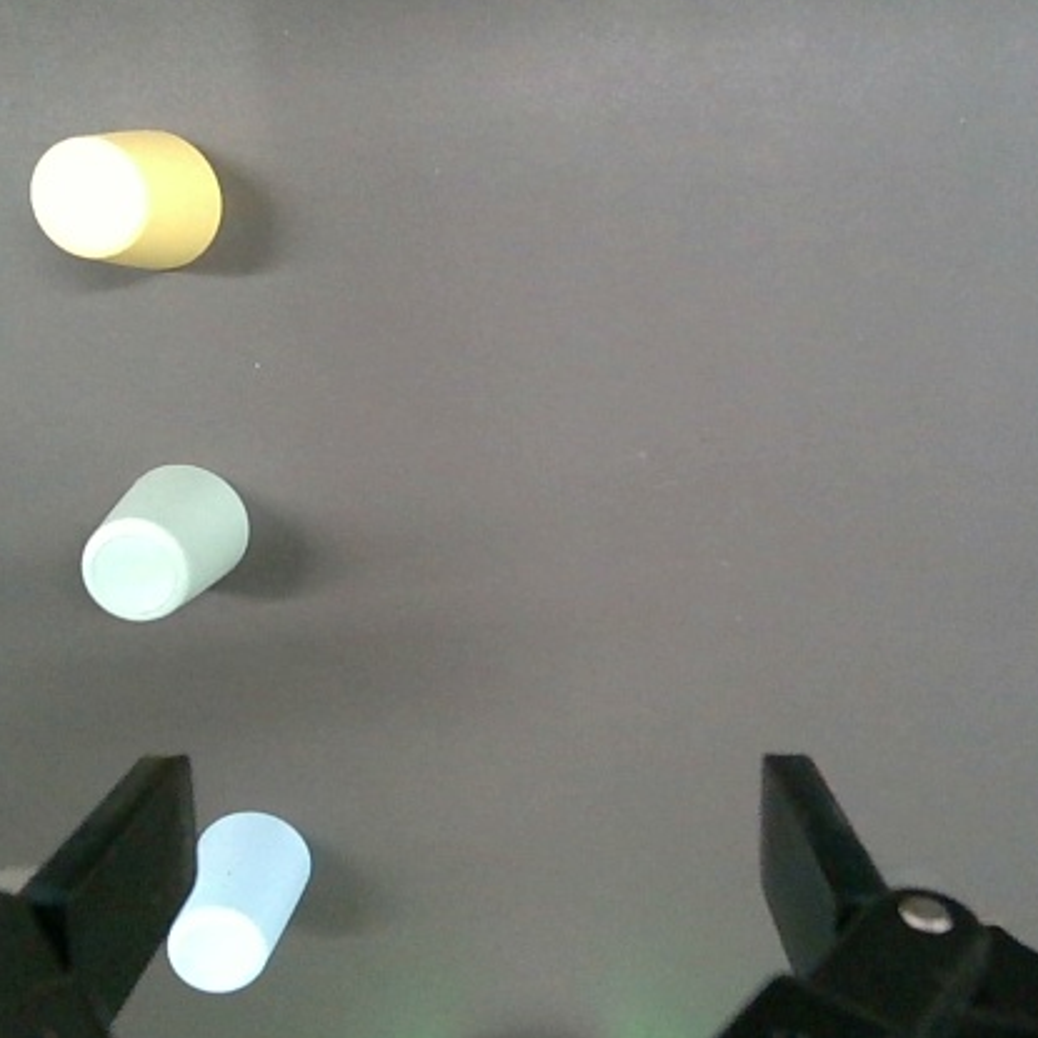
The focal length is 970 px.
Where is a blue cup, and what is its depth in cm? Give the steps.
Pixel: (238, 901)
Endpoints: (212, 992), (268, 813)
Size in the image = √((268 − 212)² + (992 − 813)²) = 188 px
Real size ≈ 10.7 cm
Depth = focal length × real size / size in the image = 970 × 10.7 / 188 = 55.2 cm
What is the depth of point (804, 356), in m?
0.570
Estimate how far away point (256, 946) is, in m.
0.549
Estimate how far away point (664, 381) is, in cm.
57.1
